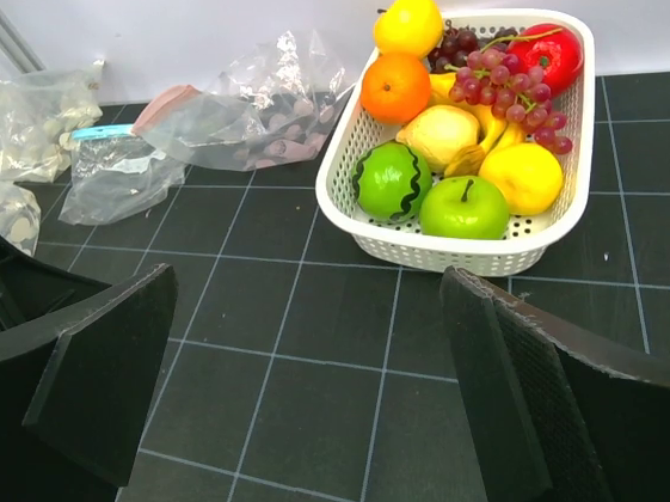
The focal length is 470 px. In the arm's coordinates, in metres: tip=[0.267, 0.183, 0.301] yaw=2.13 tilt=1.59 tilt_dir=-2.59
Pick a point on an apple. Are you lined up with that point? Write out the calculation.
Apple: at (465, 207)
Going straight down, the gripper lands at: (413, 484)
Error right in the picture ≈ 0.080 m
Error up in the picture ≈ 0.200 m
Picture right, in the arm's axes = (cos(yaw), sin(yaw)) = (cos(2.13), sin(2.13)) = (-0.531, 0.848)
Picture up, in the arm's axes = (-sin(yaw), cos(yaw)) = (-0.848, -0.531)
Move = error right · picture right + error up · picture up = 0.080 · (-0.531, 0.848) + 0.200 · (-0.848, -0.531) = (-0.212, -0.038) m
Goal = tip + move = (0.267, 0.183) + (-0.212, -0.038) = (0.055, 0.145) m
Length of the move = √((-0.212)² + (-0.038)²) = 0.215 m
Lined up (within 0.02 m)? 0.215 ≥ 0.02, so no
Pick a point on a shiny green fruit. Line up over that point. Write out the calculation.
Shiny green fruit: at (391, 175)
Going straight down, the gripper lands at: (413, 484)
Error right in the picture ≈ 0.021 m (measured parallel to the ground, though from here the point appears left of the landing spot)
Error up in the picture ≈ 0.250 m
Picture right, in the arm's axes = (cos(yaw), sin(yaw)) = (cos(2.13), sin(2.13)) = (-0.531, 0.848)
Picture up, in the arm's axes = (-sin(yaw), cos(yaw)) = (-0.848, -0.531)
Move = error right · picture right + error up · picture up = 0.021 · (-0.531, 0.848) + 0.250 · (-0.848, -0.531) = (-0.223, -0.115) m
Goal = tip + move = (0.267, 0.183) + (-0.223, -0.115) = (0.044, 0.068) m
Length of the move = √((-0.223)² + (-0.115)²) = 0.251 m
Already lined up (within 0.02 m)? 0.251 ≥ 0.02, so no
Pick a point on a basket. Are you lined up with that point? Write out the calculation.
Basket: at (401, 243)
Going straight down, the gripper lands at: (413, 484)
Error right in the picture ≈ 0.022 m (measured parallel to the ground, though from here the point appears left of the landing spot)
Error up in the picture ≈ 0.163 m
Picture right, in the arm's axes = (cos(yaw), sin(yaw)) = (cos(2.13), sin(2.13)) = (-0.531, 0.848)
Picture up, in the arm's axes = (-sin(yaw), cos(yaw)) = (-0.848, -0.531)
Move = error right · picture right + error up · picture up = 0.022 · (-0.531, 0.848) + 0.163 · (-0.848, -0.531) = (-0.150, -0.068) m
Goal = tip + move = (0.267, 0.183) + (-0.150, -0.068) = (0.117, 0.115) m
Length of the move = √((-0.150)² + (-0.068)²) = 0.165 m
Lined up (within 0.02 m)? 0.165 ≥ 0.02, so no
